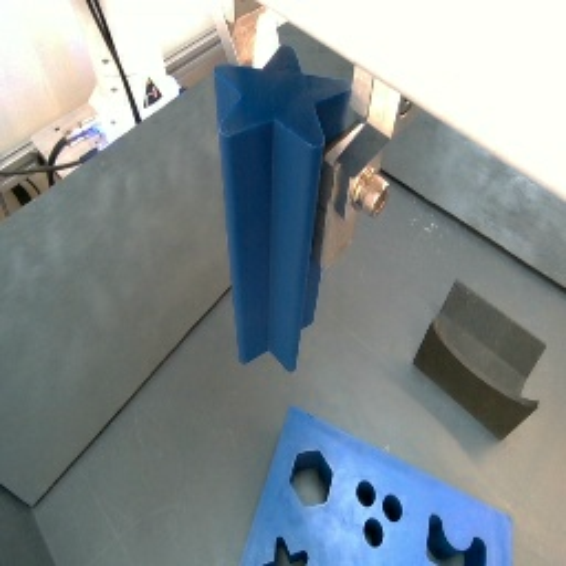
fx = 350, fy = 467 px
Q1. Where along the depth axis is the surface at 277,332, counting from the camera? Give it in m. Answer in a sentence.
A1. It's about 0.165 m away.

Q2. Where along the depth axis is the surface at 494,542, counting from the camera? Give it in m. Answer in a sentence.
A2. It's about 0.318 m away.

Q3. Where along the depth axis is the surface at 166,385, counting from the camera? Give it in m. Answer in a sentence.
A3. It's about 0.451 m away.

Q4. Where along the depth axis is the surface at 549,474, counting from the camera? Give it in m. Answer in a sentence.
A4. It's about 0.392 m away.

